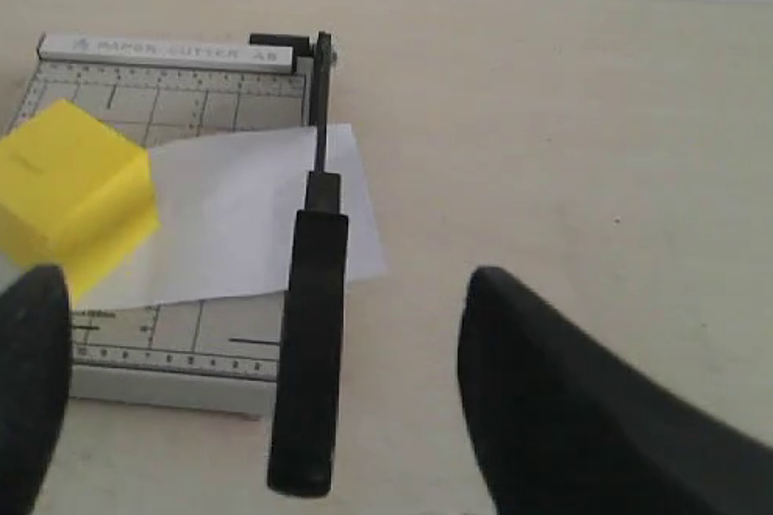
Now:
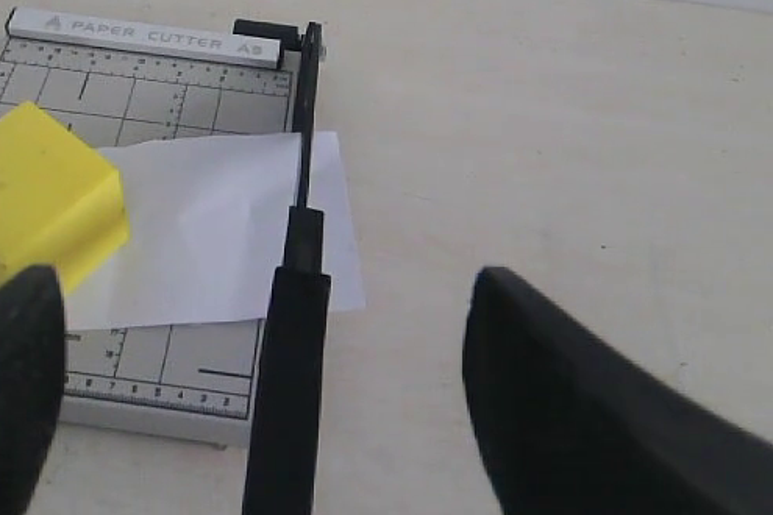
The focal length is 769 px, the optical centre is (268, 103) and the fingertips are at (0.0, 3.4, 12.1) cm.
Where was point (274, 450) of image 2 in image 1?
[298, 379]
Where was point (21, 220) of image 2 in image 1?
[59, 199]
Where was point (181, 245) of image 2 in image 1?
[208, 230]
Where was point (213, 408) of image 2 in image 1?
[244, 372]
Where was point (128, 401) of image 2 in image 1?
[163, 370]
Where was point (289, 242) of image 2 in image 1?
[309, 198]
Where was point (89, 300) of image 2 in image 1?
[123, 281]
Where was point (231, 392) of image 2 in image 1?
[261, 358]
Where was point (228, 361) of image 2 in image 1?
[257, 330]
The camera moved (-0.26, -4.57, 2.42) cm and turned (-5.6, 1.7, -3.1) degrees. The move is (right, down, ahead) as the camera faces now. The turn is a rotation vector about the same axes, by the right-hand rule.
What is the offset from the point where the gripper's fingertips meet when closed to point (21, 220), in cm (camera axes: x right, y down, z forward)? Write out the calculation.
Match in image 1: (59, 199)
Lens distortion: small
Corrected for the turn = (59, 199) rotated by (5.6, -1.7, 3.1) degrees = (33, 112)
Shift in y = 112 - 220 = -108 px
Pixels from centre = 112 - 103 = 9 px
Depth = (focal length · move down - pixels from centre · move ahead) / shift = (769 · (-4.57) - 9 · 2.42) / (-108) = (-3514.33 - 21.78) / (-108) = -3536.11 / (-108) = 32.7 cm
Right of the camera = (x - centre x) · depth / focal length = (21 - 268) · 32.7 / 769 = -10.5 cm
Down from the camera = (y - centre y) · depth / focal length = (220 - 103) · 32.7 / 769 = 5.0 cm
From the fingertips = (right, down, depth) - fingertips = (-10.5, 5.0, 32.7) - (0.0, 3.4, 12.1) = (-10.5, 1.6, 20.6) cm
Between the fingers? no
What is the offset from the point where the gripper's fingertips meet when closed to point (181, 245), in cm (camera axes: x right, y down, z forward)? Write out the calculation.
Match in image 1: (208, 230)
Lens distortion: small
Corrected for the turn = (208, 230) rotated by (5.6, -1.7, 3.1) degrees = (181, 150)
Shift in y = 150 - 245 = -95 px
Pixels from centre = 150 - 103 = 47 px
Depth = (focal length · move down - pixels from centre · move ahead) / shift = (769 · (-4.57) - 47 · 2.42) / (-95) = (-3514.33 - 113.74) / (-95) = -3628.07 / (-95) = 38.2 cm
Right of the camera = (x - centre x) · depth / focal length = (181 - 268) · 38.2 / 769 = -4.3 cm
Down from the camera = (y - centre y) · depth / focal length = (245 - 103) · 38.2 / 769 = 7.1 cm
From the fingertips = (right, down, depth) - fingertips = (-4.3, 7.1, 38.2) - (0.0, 3.4, 12.1) = (-4.3, 3.7, 26.1) cm
Between the fingers? no
